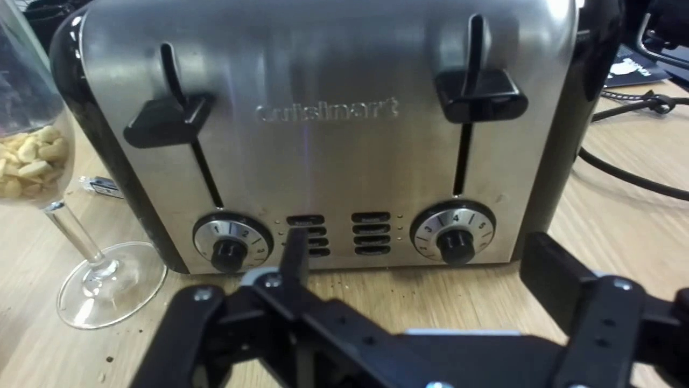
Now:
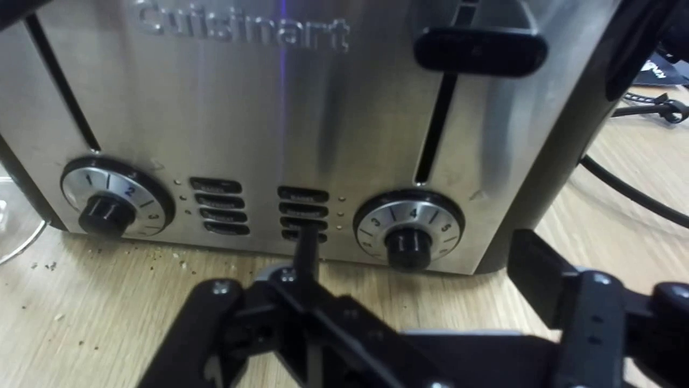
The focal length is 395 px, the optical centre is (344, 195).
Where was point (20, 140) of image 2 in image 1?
[166, 208]
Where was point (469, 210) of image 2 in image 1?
[496, 210]
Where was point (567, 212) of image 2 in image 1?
[580, 202]
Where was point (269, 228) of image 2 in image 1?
[346, 247]
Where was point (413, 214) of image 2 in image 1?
[456, 219]
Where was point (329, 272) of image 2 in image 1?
[393, 277]
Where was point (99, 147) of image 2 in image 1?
[222, 205]
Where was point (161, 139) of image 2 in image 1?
[268, 192]
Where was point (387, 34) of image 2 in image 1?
[422, 102]
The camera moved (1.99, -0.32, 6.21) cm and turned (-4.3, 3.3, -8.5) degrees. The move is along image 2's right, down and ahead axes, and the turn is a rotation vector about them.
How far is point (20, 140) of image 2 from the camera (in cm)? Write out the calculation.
Same point in image 1: (166, 208)
Lens distortion: small
Without the rotation = (166, 208) rotated by (4.3, -3.3, 8.5) degrees = (140, 149)
Parallax in x = 140 - 20 = 120 px
Pixels from centre = 140 - 344 = -204 px
Depth = (focal length · move right - pixels from centre · move ahead) / parallax = (395 · 1.99 - (-204) · 6.21) / 120 = (786.05 - (-1266.84)) / 120 = 2052.89 / 120 = 17.1 cm
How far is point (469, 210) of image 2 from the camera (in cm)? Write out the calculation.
Same point in image 1: (496, 210)
Lens distortion: small
Without the rotation = (496, 210) rotated by (4.3, -3.3, 8.5) degrees = (469, 201)
Parallax in y = 201 - 210 = -9 px, too small to triangulate
Depth ≈ 17.4 cm
